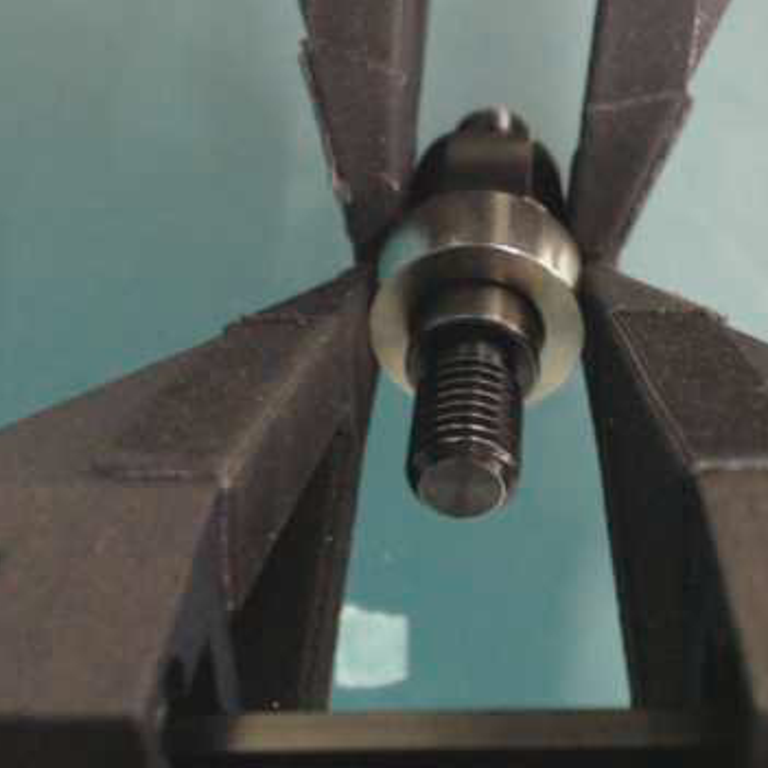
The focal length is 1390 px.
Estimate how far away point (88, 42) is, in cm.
29.1
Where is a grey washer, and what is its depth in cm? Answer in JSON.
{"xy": [480, 292], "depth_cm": 16.1}
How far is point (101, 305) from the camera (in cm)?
25.9
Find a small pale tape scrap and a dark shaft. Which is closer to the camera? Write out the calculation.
Small pale tape scrap: at (370, 644), depth ≈ 23.3 cm
Dark shaft: at (467, 423), depth ≈ 15.2 cm
Compare the depths: 15.2 < 23.3
Closer: dark shaft
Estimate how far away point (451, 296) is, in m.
0.161
